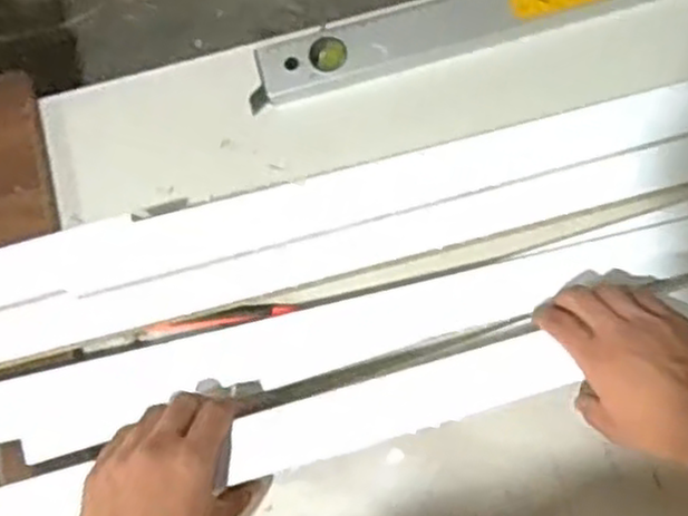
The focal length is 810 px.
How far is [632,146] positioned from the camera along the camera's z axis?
0.630 m

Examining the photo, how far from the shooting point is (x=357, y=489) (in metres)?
0.663

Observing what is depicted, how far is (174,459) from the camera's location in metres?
0.585

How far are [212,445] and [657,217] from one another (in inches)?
14.90

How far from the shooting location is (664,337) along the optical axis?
0.541 meters

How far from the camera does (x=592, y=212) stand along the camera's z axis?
0.647 meters

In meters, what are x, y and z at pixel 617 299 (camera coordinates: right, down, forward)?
(0.201, 0.031, 0.568)

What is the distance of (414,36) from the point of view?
72.1 cm

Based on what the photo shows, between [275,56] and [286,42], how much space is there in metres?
0.016

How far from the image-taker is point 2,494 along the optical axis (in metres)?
0.671

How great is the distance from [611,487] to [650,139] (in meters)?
0.286

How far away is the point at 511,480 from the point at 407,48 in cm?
38.0

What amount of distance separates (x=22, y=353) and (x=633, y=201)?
1.647ft

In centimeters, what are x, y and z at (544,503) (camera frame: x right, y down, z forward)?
(16.4, 19.9, 63.9)

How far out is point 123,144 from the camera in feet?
2.505

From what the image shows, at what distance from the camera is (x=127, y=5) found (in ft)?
5.891

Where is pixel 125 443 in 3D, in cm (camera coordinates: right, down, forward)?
(-14.1, 12.6, 60.5)
